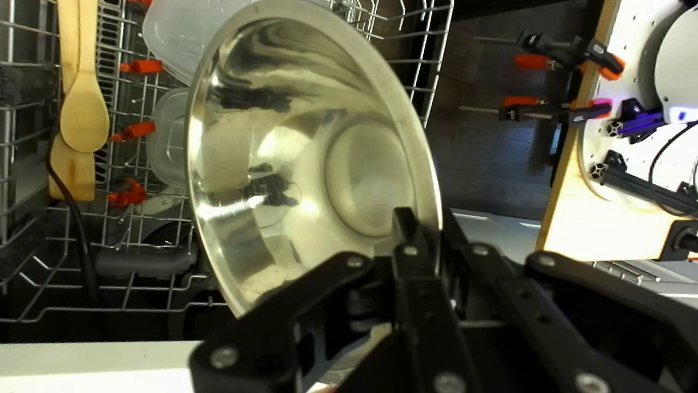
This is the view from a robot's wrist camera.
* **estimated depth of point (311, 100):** 228 millimetres
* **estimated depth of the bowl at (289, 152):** 253 millimetres
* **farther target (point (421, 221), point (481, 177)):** point (481, 177)
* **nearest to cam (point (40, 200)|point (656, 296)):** point (656, 296)
